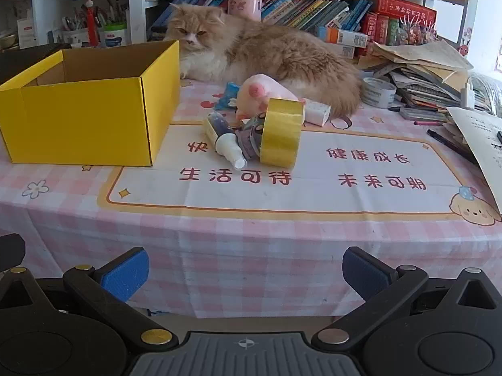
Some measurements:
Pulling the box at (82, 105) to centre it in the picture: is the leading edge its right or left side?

right

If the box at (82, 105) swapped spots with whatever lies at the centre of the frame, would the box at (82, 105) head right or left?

right

